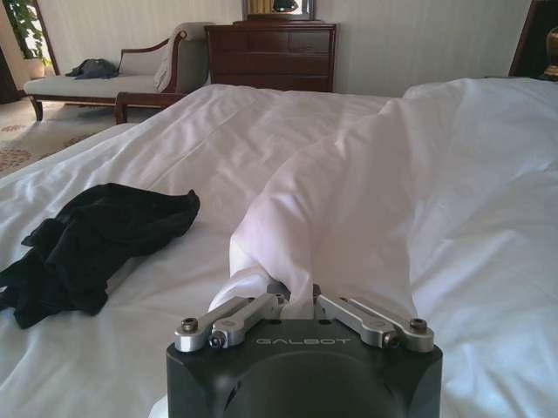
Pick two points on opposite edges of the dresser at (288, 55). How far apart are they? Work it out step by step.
True span ~ 112.1 cm
Edge pixels: (209, 52), (334, 57)
Span in the image = sqrt((334 - 209)**2 + (57 - 52)**2) = 125 px
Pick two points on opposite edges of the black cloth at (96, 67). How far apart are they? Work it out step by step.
True span ~ 47.0 cm
Edge pixels: (71, 69), (115, 67)
Span in the image = sqrt((115 - 71)**2 + (69 - 67)**2) = 44 px
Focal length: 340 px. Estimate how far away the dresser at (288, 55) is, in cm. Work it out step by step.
Distance = focal length * true span / span in the image = 340 * 112.1 / 125 = 304.9 cm
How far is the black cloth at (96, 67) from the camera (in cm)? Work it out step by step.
Distance = focal length * true span / span in the image = 340 * 47.0 / 44 = 363.2 cm
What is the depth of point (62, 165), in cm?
88.1
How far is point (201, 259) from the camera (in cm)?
54.5
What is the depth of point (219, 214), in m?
0.66
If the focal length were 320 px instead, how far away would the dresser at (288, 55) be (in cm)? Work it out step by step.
Distance = focal length * true span / span in the image = 320 * 112.1 / 125 = 287.0 cm
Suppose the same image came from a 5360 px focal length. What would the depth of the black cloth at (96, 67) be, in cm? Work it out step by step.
Distance = focal length * true span / span in the image = 5360 * 47.0 / 44 = 5725.5 cm
